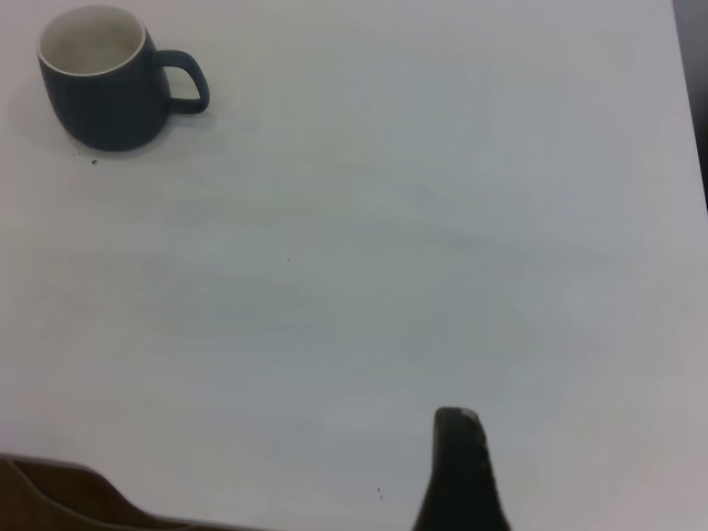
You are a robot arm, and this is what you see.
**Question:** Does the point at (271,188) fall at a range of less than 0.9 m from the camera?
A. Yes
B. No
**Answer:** A

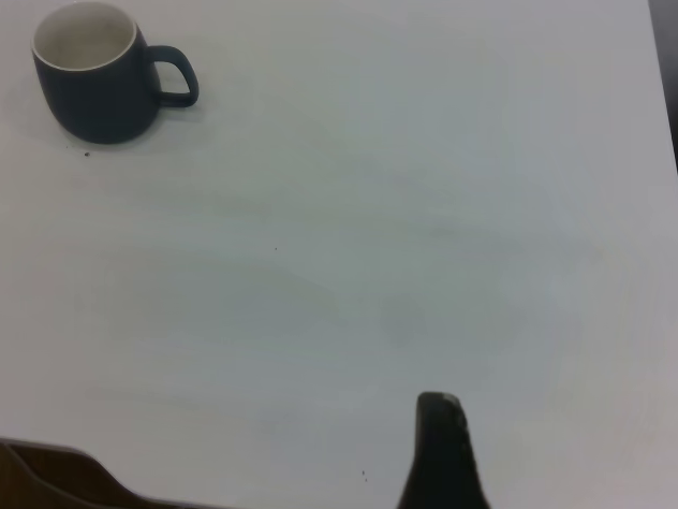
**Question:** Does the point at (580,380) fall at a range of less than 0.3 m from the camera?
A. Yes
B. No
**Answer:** B

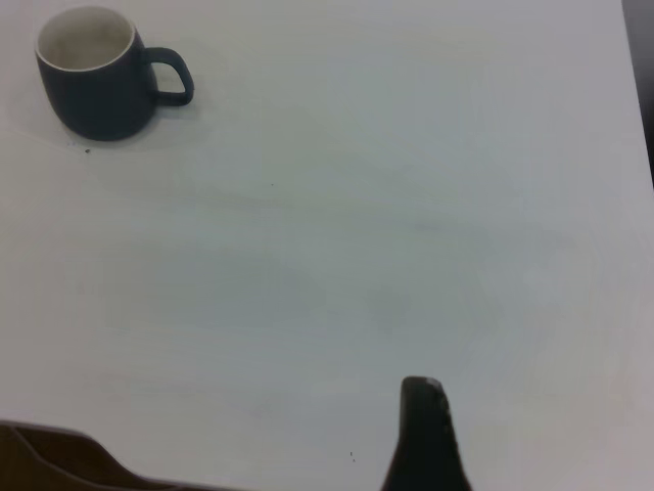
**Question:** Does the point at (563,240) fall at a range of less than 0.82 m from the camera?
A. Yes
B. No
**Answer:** A

